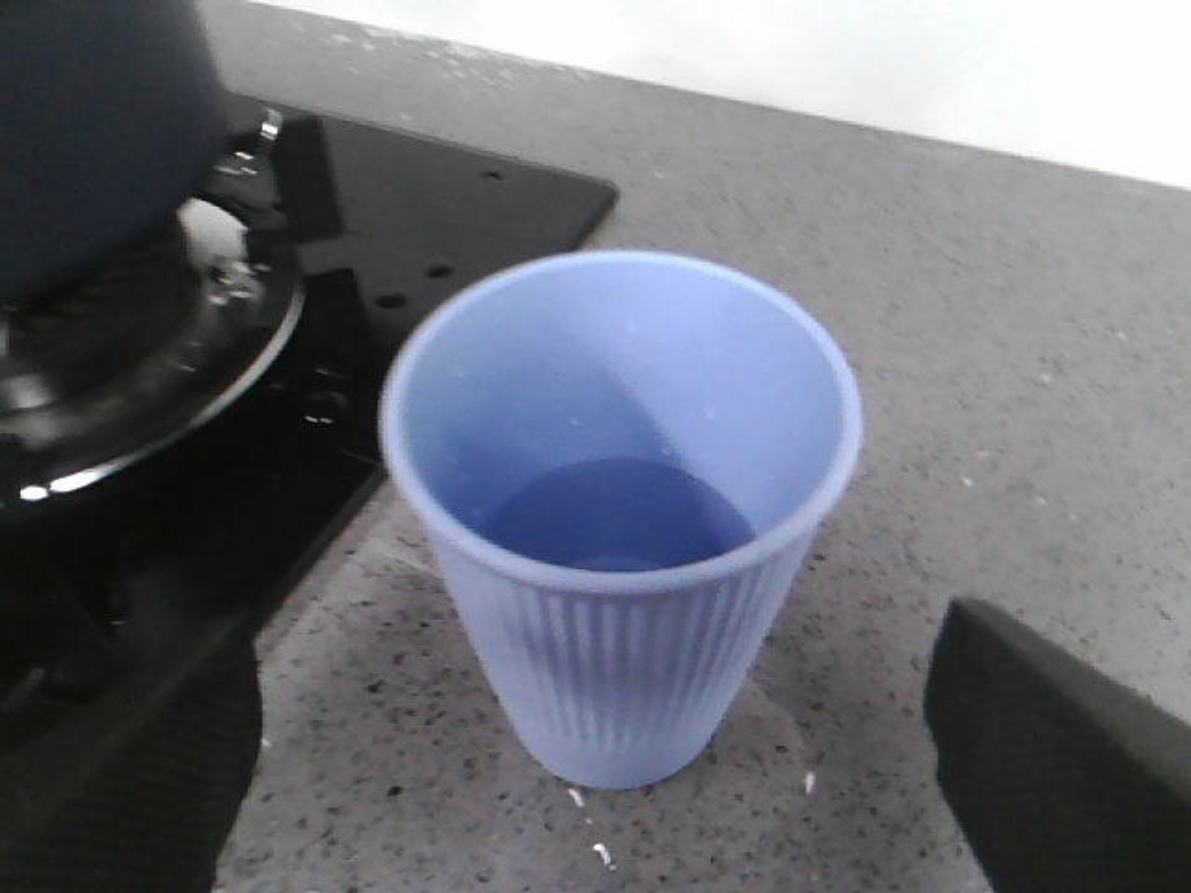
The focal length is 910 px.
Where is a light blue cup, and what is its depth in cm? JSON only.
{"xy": [672, 367], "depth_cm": 20.3}
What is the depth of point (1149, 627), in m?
0.244
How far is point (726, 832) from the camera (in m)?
0.208
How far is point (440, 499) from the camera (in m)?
0.170
